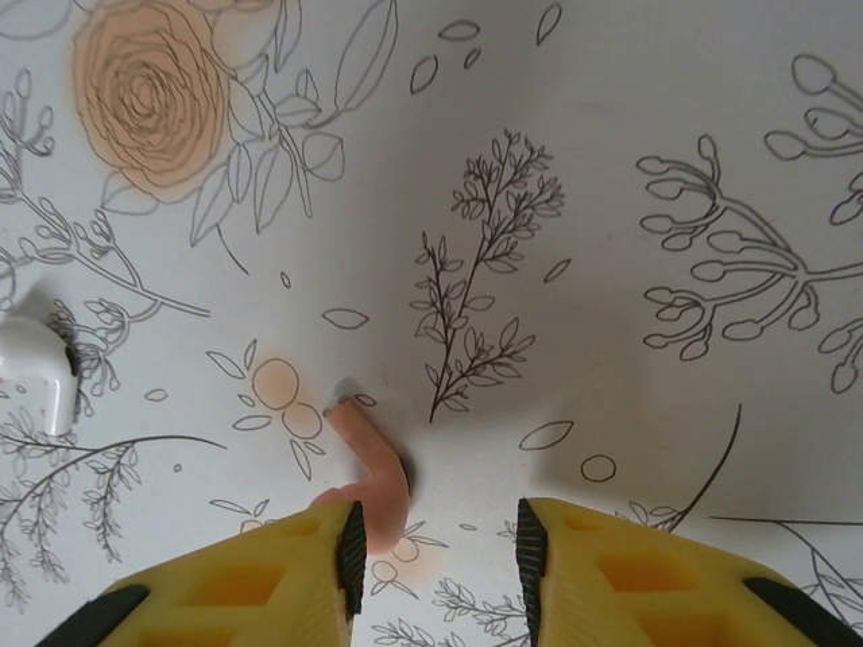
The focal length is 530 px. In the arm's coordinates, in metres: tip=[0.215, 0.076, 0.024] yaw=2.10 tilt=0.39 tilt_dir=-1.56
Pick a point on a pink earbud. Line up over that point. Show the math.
Pink earbud: pixel (366, 452)
Where the gripper would land: (465, 480)
Error right in the picture ≈ -0.021 m
Error up in the picture ≈ 0.003 m
Picture right, in the arm's axes = (cos(yaw), sin(yaw)) = (cos(2.10), sin(2.10)) = (-0.505, 0.863)
Picture up, in the arm's axes = (-sin(yaw), cos(yaw)) = (-0.863, -0.505)
Move = error right × picture right + error up × picture up = -0.021 × (-0.505, 0.863) + 0.003 × (-0.863, -0.505) = (0.008, -0.020) m
Goal = tip + move = (0.215, 0.076) + (0.008, -0.020) = (0.223, 0.056) m
Distance to move = √(0.008² + (-0.020)²) = 0.022 m
Lined up to begin with (within 0.02 m)? 0.022 ≥ 0.02, so no
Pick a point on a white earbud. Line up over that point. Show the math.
White earbud: pixel (34, 371)
Where the gripper would land: (465, 480)
Error right in the picture ≈ -0.105 m
Error up in the picture ≈ 0.016 m
Picture right, in the arm's axes = (cos(yaw), sin(yaw)) = (cos(2.10), sin(2.10)) = (-0.505, 0.863)
Picture up, in the arm's axes = (-sin(yaw), cos(yaw)) = (-0.863, -0.505)
Move = error right × picture right + error up × picture up = -0.105 × (-0.505, 0.863) + 0.016 × (-0.863, -0.505) = (0.039, -0.099) m
Goal = tip + move = (0.215, 0.076) + (0.039, -0.099) = (0.254, -0.023) m
Distance to move = √(0.039² + (-0.099)²) = 0.106 m
Lined up to begin with (within 0.02 m)? 0.106 ≥ 0.02, so no
